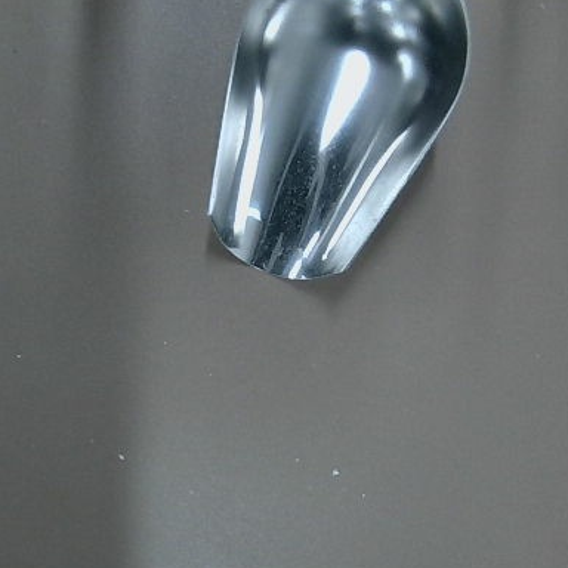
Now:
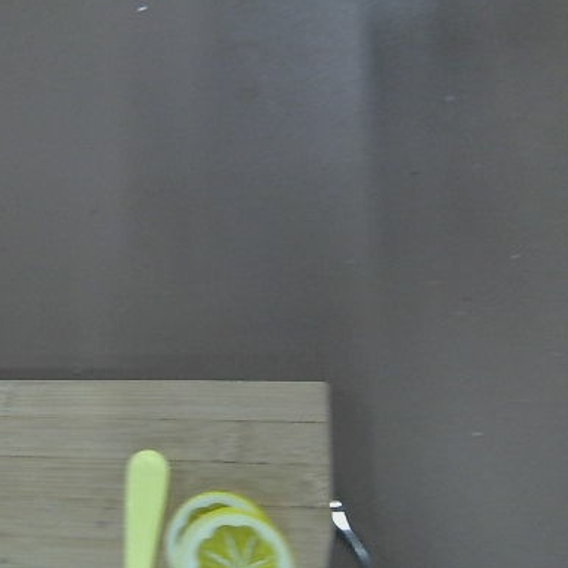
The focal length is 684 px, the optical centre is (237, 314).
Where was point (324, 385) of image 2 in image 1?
out of view
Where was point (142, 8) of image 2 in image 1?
out of view
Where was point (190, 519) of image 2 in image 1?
out of view
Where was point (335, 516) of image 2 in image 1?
out of view
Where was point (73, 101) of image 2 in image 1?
out of view
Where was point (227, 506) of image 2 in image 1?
out of view
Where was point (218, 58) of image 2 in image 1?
out of view
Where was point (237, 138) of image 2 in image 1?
out of view
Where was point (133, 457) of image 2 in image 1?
out of view
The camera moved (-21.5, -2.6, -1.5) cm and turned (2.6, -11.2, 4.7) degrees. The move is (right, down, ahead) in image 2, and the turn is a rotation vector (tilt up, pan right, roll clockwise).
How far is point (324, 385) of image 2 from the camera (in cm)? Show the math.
In image 1: out of view, so can't triangulate
Estimated depth ≈ 35.7 cm
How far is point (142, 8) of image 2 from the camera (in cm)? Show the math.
In image 1: out of view, so can't triangulate
Estimated depth ≈ 39.7 cm
